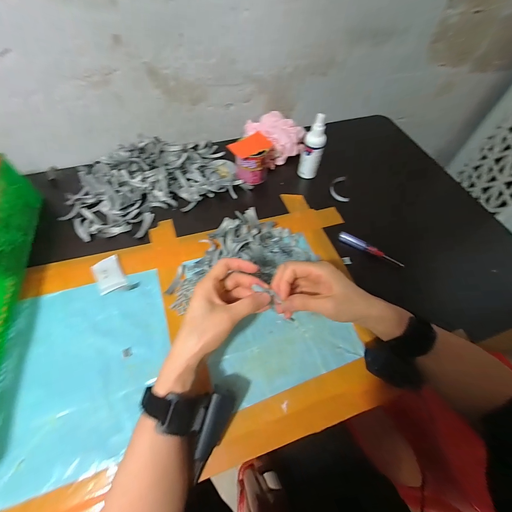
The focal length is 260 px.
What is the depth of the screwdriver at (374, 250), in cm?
45.6
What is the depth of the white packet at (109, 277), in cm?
41.9
